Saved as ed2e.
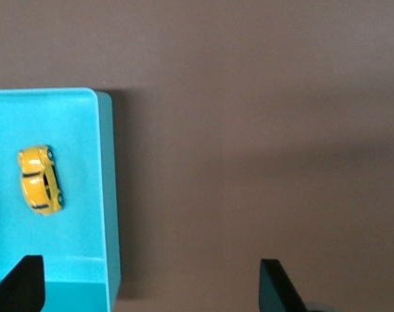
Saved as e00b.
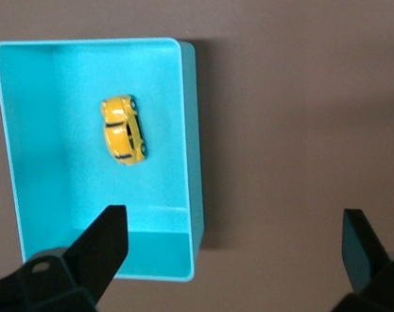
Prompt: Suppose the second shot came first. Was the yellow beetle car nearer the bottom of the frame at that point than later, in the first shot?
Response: No

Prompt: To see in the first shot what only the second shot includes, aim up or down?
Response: Down

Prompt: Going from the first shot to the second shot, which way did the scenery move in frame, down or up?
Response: Up

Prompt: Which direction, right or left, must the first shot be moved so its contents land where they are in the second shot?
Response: Right

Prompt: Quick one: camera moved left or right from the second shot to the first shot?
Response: Right

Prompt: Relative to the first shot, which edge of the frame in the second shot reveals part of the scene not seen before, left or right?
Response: Left

